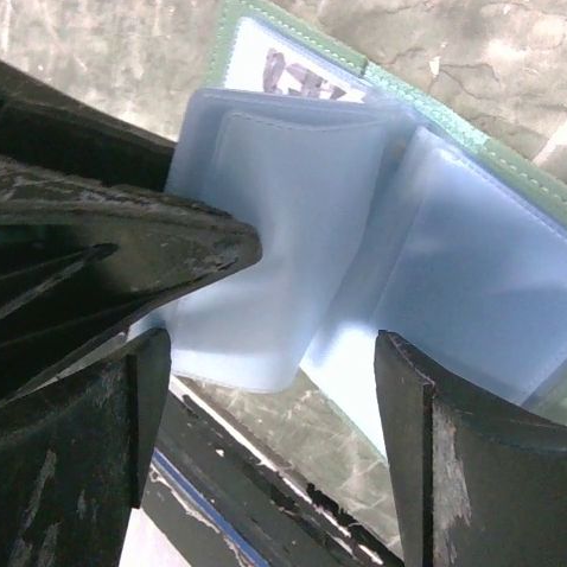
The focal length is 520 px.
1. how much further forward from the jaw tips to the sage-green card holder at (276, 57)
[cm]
The sage-green card holder at (276, 57) is 8.3 cm ahead.
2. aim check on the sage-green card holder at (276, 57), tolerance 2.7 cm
No.
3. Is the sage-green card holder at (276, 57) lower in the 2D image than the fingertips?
No.
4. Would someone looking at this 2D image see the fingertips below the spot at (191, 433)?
No.
